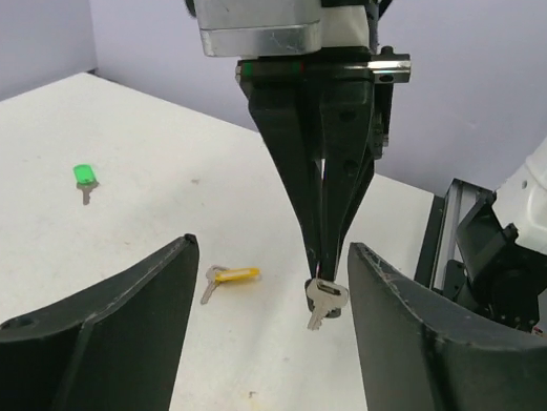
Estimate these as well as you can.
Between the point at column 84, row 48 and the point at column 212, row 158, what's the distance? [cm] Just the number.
41.1
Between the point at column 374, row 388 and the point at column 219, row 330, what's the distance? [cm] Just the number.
32.0
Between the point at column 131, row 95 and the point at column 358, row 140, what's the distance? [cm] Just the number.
67.4
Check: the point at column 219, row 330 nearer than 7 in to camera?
no
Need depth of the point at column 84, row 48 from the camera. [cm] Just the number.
81.9
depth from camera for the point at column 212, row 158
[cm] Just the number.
63.6
